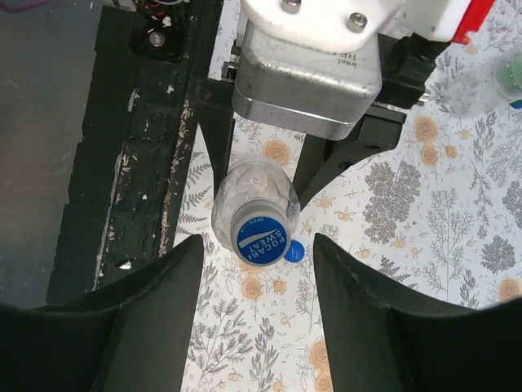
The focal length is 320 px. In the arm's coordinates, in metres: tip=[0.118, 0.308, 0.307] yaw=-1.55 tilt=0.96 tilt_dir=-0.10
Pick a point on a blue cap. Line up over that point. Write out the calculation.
Blue cap: pixel (294, 255)
Spot straight below the gripper: (255, 240)
Offset right in the picture ~ 0.094 m
Offset up in the picture ~ -0.032 m
Picture right, in the arm's axes = (cos(yaw), sin(yaw)) = (cos(-1.55), sin(-1.55)) = (0.021, -1.000)
Picture up, in the arm's axes = (-sin(yaw), cos(yaw)) = (1.000, 0.021)
Move = offset right * picture right + offset up * picture up = 0.094 * (0.021, -1.000) + (-0.032) * (1.000, 0.021) = (-0.030, -0.095) m
Goal = tip + move = (0.118, 0.308) + (-0.030, -0.095) = (0.088, 0.213) m
Distance to move = sqrt((-0.030)**2 + (-0.095)**2) = 0.100 m
Already lined up (within 0.02 m)? 0.100 >= 0.02, so no
